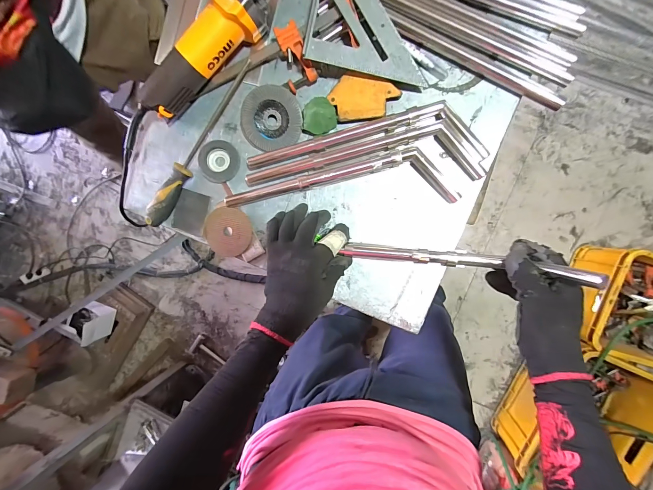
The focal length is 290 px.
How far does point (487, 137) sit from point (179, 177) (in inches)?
18.63

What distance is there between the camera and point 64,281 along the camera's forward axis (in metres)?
1.581

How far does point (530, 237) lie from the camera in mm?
1263

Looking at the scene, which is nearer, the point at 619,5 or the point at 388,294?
the point at 388,294

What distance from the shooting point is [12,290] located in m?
1.596

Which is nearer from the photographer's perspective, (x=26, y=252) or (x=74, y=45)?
(x=74, y=45)

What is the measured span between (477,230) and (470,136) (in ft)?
3.238

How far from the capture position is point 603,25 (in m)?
1.166

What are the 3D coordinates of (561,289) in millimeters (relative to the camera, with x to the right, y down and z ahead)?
(293, 55, 365)

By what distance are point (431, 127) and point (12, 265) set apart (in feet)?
7.767

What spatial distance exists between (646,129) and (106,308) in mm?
2447

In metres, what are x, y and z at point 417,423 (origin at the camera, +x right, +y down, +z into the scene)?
(0.130, 0.255, 0.420)

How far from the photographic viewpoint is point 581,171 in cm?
122.0

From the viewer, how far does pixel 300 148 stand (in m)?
0.452

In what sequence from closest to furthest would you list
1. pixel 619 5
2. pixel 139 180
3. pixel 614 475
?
pixel 614 475 < pixel 139 180 < pixel 619 5

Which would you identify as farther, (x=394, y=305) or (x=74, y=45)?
(x=74, y=45)

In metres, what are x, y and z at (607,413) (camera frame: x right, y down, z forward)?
(1.164, 0.697, 1.217)

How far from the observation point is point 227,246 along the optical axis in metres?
0.489

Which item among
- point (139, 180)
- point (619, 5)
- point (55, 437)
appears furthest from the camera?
point (55, 437)

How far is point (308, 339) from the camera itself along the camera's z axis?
719 mm

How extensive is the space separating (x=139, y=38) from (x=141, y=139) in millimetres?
410

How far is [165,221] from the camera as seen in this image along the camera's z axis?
0.503 m

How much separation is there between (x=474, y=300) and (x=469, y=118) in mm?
1050
